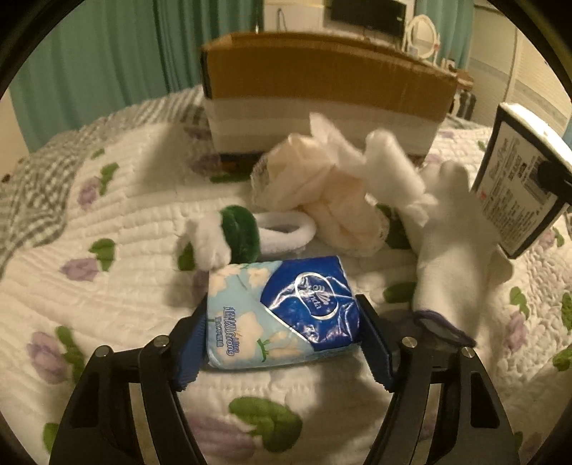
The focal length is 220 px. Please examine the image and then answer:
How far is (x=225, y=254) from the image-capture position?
10.6 centimetres

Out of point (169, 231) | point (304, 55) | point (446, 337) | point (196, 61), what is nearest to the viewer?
point (446, 337)

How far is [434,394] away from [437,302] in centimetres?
6.2

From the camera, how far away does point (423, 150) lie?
0.585ft

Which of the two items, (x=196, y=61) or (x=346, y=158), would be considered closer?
(x=346, y=158)

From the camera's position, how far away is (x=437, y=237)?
101 millimetres

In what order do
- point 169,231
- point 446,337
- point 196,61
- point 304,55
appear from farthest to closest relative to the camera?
point 196,61 → point 169,231 → point 304,55 → point 446,337

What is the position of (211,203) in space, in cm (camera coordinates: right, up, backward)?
(-5.6, 2.8, -16.3)

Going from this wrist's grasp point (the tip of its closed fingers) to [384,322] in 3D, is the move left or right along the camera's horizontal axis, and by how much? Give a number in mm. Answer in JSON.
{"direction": "right", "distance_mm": 44}

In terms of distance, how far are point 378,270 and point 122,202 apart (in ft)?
0.728

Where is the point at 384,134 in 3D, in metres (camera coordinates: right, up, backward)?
(0.050, 0.052, -0.091)

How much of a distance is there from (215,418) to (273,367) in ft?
0.134

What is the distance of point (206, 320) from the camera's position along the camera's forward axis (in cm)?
9.1

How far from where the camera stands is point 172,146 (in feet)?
0.659

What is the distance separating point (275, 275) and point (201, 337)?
0.045 m

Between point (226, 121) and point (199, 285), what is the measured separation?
0.116m

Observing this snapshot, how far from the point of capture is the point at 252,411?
0.264ft

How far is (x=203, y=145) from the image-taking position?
0.207 m

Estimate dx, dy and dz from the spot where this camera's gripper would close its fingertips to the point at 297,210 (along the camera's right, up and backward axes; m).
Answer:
(0.009, 0.054, -0.007)

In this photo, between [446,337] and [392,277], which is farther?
[392,277]

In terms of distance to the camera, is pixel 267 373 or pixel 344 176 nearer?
pixel 267 373

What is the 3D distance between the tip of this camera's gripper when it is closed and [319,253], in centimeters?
3.6

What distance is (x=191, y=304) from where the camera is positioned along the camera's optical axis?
0.410ft

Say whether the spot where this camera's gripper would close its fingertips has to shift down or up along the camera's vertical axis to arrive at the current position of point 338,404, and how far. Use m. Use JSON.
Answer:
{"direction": "down", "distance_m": 0.047}

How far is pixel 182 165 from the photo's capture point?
185 millimetres

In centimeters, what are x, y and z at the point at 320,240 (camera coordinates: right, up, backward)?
(2.4, 0.0, -14.2)
